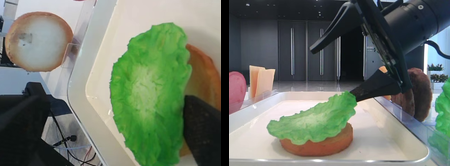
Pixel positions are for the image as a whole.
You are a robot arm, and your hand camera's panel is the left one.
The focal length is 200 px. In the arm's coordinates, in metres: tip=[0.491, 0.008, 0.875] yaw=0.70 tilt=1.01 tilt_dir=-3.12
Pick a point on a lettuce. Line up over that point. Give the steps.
Lettuce: pixel (149, 94)
Spot straight below the gripper: (135, 108)
Gap right in the picture ≈ 0.011 m
Gap up in the picture ≈ 0.009 m
Picture right, in the arm's axes = (cos(yaw), sin(yaw)) = (cos(0.70), sin(0.70)) = (0.765, 0.644)
Picture up, in the arm's axes = (-sin(yaw), cos(yaw)) = (-0.644, 0.765)
Move = gap right × picture right + gap up × picture up = 0.011 × (0.765, 0.644) + 0.009 × (-0.644, 0.765) = (0.003, 0.014) m
Target = tip + move = (0.491, 0.008) + (0.003, 0.014) = (0.494, 0.022) m
Distance to move = √(0.003² + 0.014²) = 0.014 m
Lined up before moving (within 0.02 m)? 0.014 < 0.02, so yes
